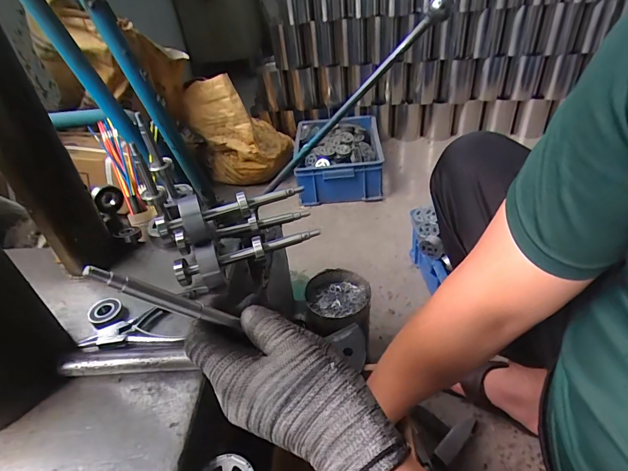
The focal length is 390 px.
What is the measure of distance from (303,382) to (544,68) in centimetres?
173.4

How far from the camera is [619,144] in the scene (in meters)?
0.242

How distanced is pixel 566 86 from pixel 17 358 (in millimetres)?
1855

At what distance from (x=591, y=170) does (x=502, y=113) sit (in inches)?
61.95

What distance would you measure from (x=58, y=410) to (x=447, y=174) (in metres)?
0.520

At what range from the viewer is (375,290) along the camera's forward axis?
3.394 feet

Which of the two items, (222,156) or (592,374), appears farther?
(222,156)

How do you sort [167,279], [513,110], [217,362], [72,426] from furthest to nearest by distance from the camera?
[513,110] > [167,279] > [72,426] > [217,362]

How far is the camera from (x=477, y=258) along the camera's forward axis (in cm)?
38.8

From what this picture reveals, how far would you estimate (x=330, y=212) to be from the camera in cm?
133.7

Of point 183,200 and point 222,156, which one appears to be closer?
point 183,200

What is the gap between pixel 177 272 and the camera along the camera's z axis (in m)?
0.427

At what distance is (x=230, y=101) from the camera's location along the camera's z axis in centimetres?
124.0

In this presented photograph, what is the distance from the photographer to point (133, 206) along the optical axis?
583 mm

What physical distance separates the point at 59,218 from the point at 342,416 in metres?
0.377

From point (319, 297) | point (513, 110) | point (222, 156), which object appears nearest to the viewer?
point (319, 297)

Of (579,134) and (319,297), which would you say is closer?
(579,134)

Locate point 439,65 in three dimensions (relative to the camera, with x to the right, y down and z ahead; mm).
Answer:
(508, -687, 1587)

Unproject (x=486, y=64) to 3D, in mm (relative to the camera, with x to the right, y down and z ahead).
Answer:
(673, -669, 1531)

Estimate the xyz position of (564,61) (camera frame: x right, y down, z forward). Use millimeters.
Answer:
(953, -662, 1492)

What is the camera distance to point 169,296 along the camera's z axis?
0.260 metres

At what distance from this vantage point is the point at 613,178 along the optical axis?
25.1 cm

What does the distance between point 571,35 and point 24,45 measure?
1815 millimetres
